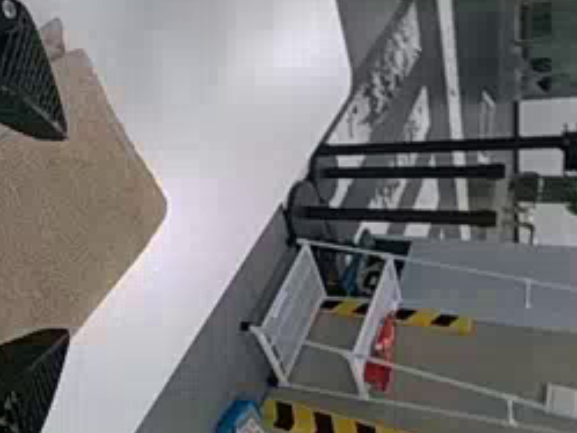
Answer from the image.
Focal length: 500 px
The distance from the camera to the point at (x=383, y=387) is 1974 mm.
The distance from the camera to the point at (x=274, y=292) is 2309 mm.
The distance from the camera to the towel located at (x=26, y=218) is 288 mm.
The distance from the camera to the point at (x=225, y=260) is 551 mm.
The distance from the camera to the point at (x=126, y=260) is 361 mm.
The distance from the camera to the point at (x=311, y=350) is 2381 mm.
